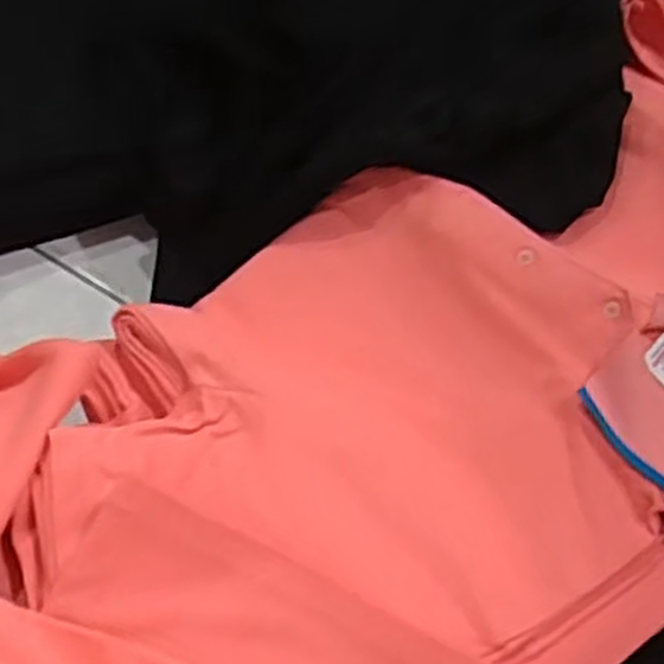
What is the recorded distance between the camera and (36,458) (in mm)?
521

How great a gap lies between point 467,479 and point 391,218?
0.680 ft

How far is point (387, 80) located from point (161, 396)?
0.906ft

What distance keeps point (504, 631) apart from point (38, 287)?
1.534 ft

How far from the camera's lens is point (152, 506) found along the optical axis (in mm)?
474

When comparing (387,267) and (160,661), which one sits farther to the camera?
(387,267)

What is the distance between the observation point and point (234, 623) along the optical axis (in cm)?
46.9

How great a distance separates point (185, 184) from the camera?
0.713 metres

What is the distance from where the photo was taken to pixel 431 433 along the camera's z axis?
1.874 ft

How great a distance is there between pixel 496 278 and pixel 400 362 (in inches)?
3.43

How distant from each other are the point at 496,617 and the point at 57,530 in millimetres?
246

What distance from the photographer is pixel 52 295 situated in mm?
754

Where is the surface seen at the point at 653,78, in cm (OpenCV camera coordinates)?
(24.8, -19.4, 70.1)

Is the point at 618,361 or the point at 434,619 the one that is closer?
the point at 434,619

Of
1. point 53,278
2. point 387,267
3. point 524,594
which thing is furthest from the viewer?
point 53,278

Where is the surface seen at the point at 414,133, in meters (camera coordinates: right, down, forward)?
(0.060, -0.143, 0.667)

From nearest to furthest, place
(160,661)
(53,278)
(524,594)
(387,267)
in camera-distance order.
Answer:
(160,661) < (524,594) < (387,267) < (53,278)

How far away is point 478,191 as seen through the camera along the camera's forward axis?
653 millimetres

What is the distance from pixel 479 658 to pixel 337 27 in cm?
44.5

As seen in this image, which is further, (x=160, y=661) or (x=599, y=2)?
(x=599, y=2)

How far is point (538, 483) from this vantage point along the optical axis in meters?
0.546

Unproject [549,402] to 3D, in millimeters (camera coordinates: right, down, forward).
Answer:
(137, 45, 569)

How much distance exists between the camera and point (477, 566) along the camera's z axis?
0.524 m
